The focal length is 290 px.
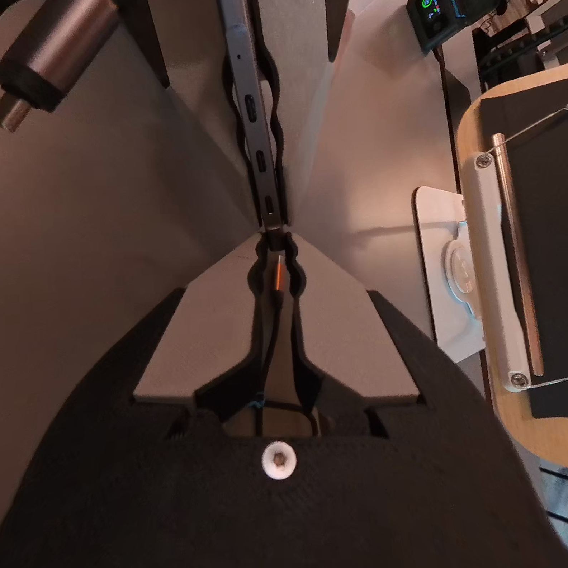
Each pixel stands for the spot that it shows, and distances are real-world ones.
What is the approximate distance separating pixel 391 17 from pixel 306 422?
504mm

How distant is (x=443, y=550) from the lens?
4.4cm

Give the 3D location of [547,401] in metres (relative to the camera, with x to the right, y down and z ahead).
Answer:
(0.222, 0.097, 0.258)

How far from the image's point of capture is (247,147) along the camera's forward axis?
0.332 ft

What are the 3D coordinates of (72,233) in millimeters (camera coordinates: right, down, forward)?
(-109, -27, 145)

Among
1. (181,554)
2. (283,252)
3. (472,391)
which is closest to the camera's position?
(181,554)

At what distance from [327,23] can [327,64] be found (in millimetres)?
13

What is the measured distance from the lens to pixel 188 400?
6.5 centimetres

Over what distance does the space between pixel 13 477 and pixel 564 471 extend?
172.54 inches

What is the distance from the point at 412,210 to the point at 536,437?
0.808 feet

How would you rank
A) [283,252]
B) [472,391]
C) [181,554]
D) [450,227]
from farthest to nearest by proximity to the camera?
[450,227] → [283,252] → [472,391] → [181,554]

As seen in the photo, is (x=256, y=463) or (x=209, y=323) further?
(x=209, y=323)

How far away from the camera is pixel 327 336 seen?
80mm

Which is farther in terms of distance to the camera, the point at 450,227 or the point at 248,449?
the point at 450,227

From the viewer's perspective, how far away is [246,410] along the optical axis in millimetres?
199

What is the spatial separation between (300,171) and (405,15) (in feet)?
1.549

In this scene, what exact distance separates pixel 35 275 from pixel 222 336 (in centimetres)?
11.8

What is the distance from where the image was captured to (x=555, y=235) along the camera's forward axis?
25.0 centimetres

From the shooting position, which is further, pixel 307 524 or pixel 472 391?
pixel 472 391

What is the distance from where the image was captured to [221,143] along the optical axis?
0.108m

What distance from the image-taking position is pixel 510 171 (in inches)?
10.20

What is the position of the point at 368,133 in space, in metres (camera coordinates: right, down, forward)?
(0.094, -0.170, 0.311)

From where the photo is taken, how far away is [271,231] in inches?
4.94
